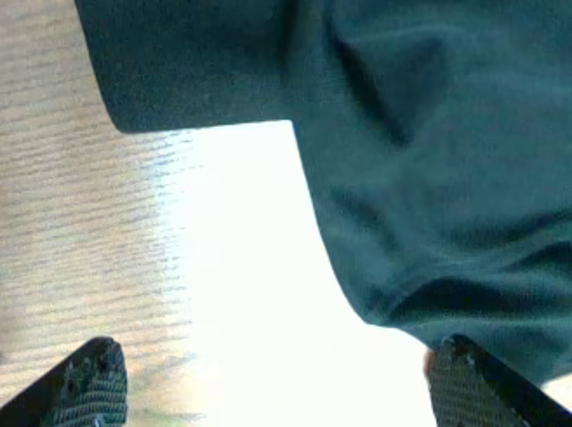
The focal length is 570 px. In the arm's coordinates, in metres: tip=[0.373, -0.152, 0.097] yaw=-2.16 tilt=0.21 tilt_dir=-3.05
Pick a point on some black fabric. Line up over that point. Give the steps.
Black fabric: at (525, 26)
Going straight down, the gripper lands at: (235, 80)
Error right in the image ≈ 0.095 m
Error up in the image ≈ 0.014 m
Image right, in the arm's axes = (cos(yaw), sin(yaw)) = (cos(-2.16), sin(-2.16)) = (-0.556, -0.831)
Image up, in the arm's axes = (-sin(yaw), cos(yaw)) = (0.831, -0.556)
Move = error right × image right + error up × image up = 0.095 × (-0.556, -0.831) + 0.014 × (0.831, -0.556) = (-0.041, -0.087) m
Goal = tip + move = (0.373, -0.152) + (-0.041, -0.087) = (0.332, -0.239) m
Distance to move = √((-0.041)² + (-0.087)²) = 0.096 m
Lined up to begin with (within 0.02 m)? 0.096 ≥ 0.02, so no
